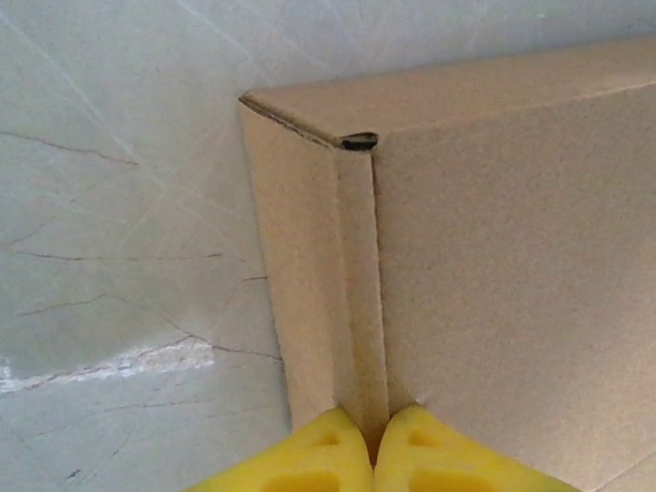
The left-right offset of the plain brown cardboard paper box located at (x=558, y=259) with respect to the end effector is 3.6 cm to the right.
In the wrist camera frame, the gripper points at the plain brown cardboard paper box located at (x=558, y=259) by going up.
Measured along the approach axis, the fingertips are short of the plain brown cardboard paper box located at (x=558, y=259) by 2.4 cm.
